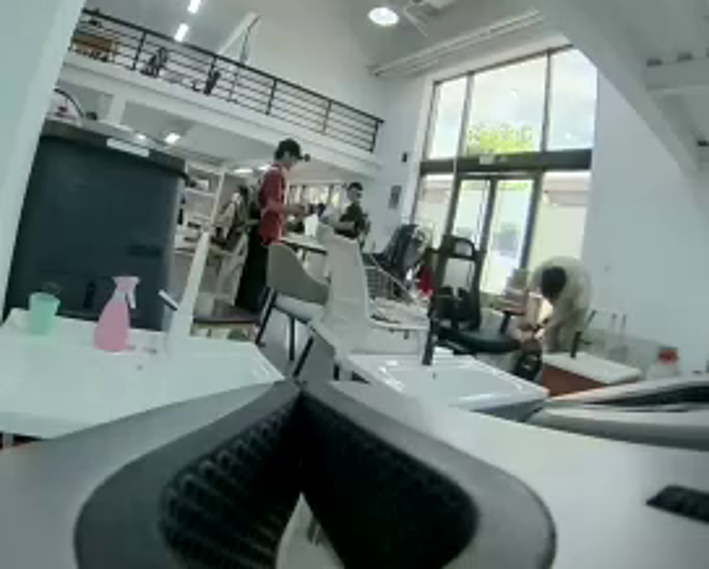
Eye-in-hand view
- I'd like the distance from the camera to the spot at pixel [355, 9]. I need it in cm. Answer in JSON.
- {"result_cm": 644.8}
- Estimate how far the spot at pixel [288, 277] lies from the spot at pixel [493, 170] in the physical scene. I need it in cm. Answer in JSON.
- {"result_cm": 504.3}
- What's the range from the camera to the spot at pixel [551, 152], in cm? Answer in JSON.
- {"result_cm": 540.5}
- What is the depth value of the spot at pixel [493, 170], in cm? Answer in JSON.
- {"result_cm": 612.3}
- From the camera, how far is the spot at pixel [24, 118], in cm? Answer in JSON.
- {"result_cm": 60.0}
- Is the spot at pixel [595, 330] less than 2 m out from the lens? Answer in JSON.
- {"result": false}
